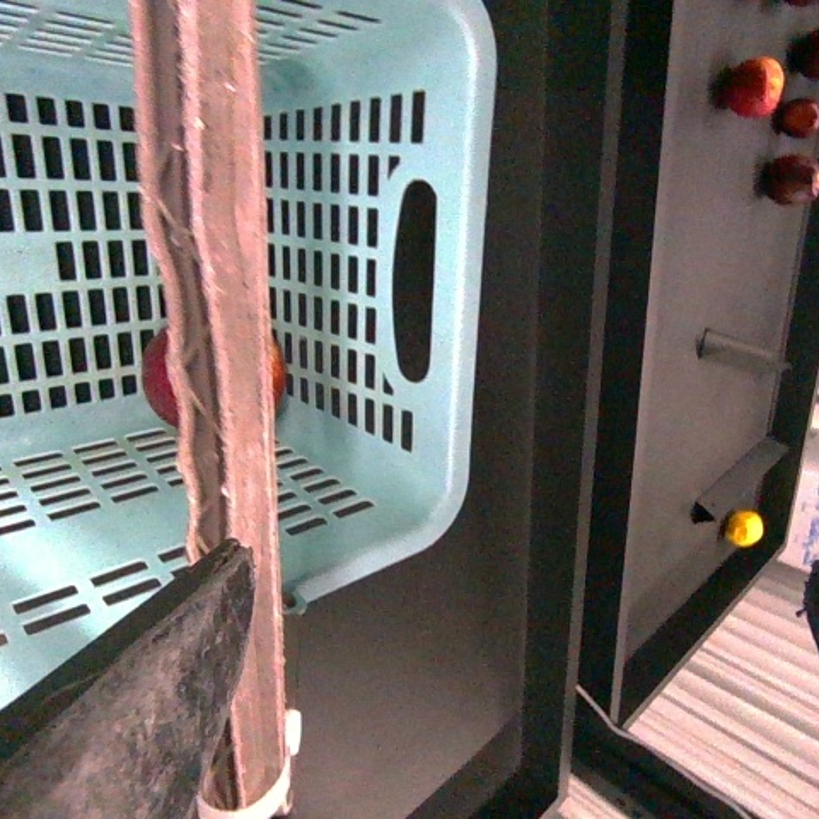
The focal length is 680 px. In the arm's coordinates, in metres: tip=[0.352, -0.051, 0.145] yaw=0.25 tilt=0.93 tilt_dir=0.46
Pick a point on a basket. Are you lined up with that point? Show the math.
Basket: at (464, 120)
Going straight down, the gripper lands at: (215, 432)
Error right in the picture: about 0.212 m
Error up in the picture: about 0.076 m
Picture right, in the arm's axes = (cos(yaw), sin(yaw)) = (cos(0.25), sin(0.25)) = (0.969, 0.247)
Picture up, in the arm's axes = (-sin(yaw), cos(yaw)) = (-0.247, 0.969)
Move = error right * picture right + error up * picture up = 0.212 * (0.969, 0.247) + 0.076 * (-0.247, 0.969) = (0.187, 0.126) m
New position = tip + move = (0.352, -0.051) + (0.187, 0.126) = (0.539, 0.075) m
Distance to move = sqrt(0.187^2 + 0.126^2) = 0.225 m
Lined up (within 0.02 m)? 0.225 >= 0.02, so no
